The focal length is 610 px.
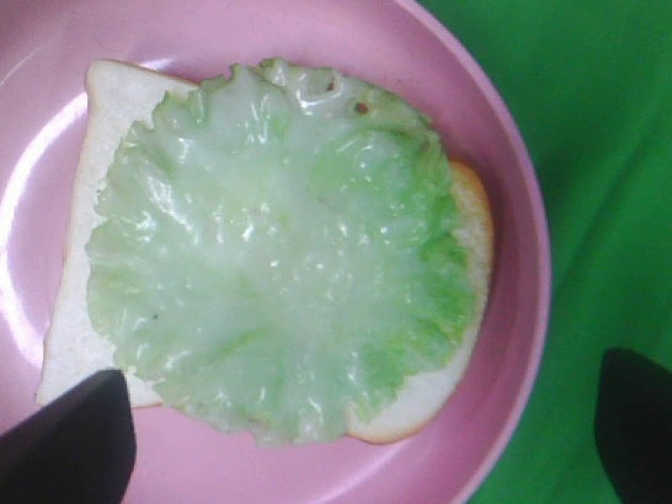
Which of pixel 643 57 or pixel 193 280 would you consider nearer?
pixel 193 280

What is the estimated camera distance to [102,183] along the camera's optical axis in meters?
0.182

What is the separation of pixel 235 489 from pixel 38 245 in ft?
0.345

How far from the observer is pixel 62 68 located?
194 mm

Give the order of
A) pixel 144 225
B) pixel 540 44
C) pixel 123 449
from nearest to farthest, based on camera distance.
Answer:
pixel 123 449 → pixel 144 225 → pixel 540 44

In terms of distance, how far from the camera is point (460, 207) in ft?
0.611

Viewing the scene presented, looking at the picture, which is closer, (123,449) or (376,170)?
(123,449)

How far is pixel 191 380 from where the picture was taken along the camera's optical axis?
0.189 metres

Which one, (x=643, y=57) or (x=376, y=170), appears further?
(x=643, y=57)

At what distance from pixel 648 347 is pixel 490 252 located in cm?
7.9

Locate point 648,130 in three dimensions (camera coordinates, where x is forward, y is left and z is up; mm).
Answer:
(209, -107, 42)

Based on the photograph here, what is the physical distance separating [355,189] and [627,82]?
0.339 ft

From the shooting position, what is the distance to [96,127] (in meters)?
0.182

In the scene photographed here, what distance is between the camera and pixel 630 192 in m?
0.212

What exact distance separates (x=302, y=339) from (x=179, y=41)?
0.099m

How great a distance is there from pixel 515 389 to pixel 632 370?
0.289ft

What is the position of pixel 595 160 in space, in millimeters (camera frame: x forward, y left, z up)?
(210, -89, 32)

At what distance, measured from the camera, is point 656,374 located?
104 millimetres

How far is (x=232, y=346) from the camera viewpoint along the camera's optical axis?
0.187 meters

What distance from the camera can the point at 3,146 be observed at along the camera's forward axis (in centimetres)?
19.7

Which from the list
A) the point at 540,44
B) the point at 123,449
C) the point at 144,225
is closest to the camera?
the point at 123,449

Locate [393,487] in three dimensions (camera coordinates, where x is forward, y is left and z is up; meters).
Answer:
(0.208, -0.019, -0.079)

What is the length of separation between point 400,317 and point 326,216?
0.038m
